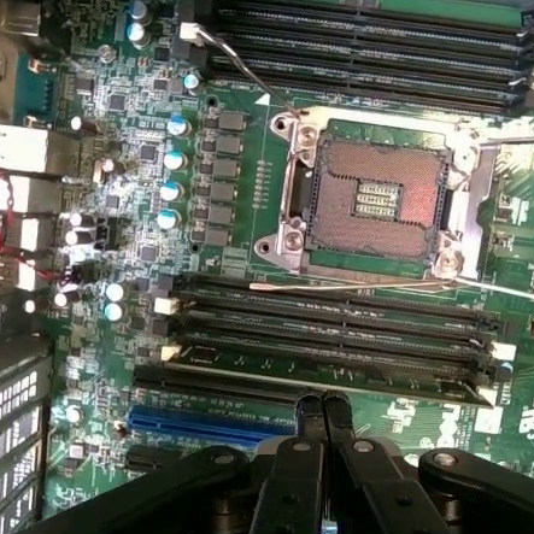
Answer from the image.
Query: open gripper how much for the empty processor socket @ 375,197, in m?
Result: 0.06 metres wide.
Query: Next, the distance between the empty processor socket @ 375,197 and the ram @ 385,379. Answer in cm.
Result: About 8 centimetres, straight-line.
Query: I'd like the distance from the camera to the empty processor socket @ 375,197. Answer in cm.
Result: Its depth is about 21 centimetres.
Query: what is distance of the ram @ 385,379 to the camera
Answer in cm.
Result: Looks like 21 centimetres.
